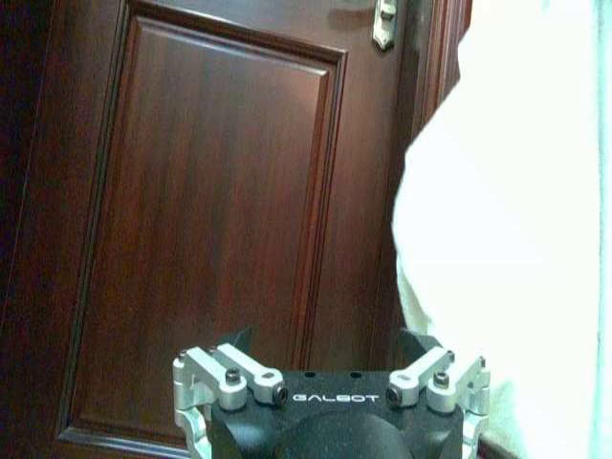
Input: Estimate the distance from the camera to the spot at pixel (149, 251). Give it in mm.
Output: 573
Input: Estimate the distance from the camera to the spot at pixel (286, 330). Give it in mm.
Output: 591
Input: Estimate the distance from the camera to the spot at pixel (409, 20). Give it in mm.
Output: 610
